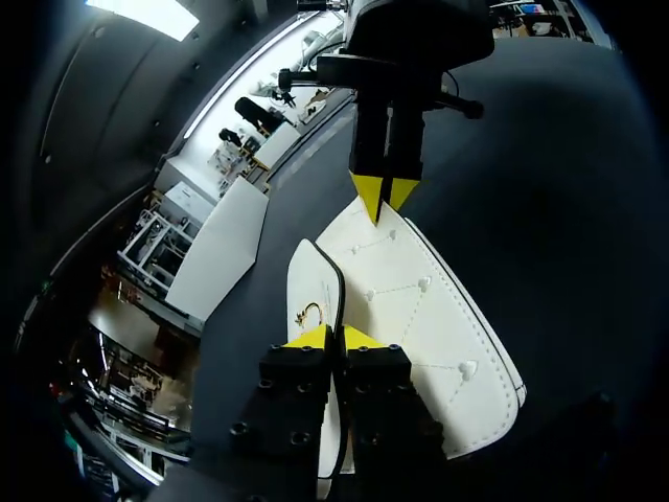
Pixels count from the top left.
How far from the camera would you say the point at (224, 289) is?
51.6 centimeters.
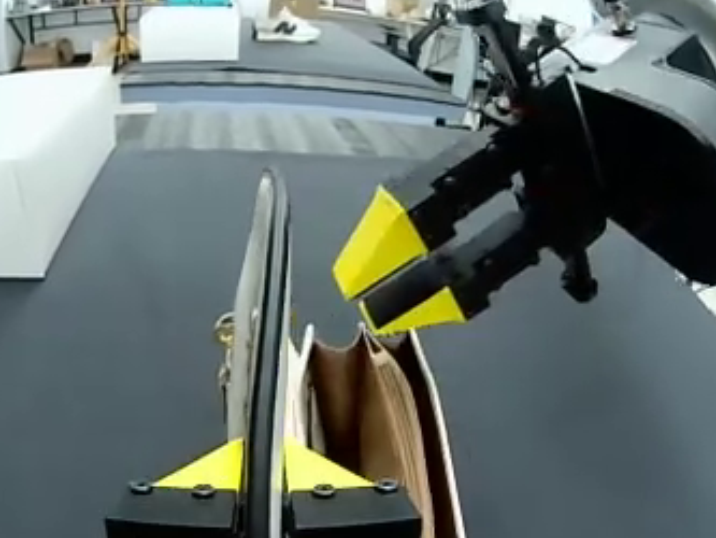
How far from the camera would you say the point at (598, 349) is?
49.8 centimeters.
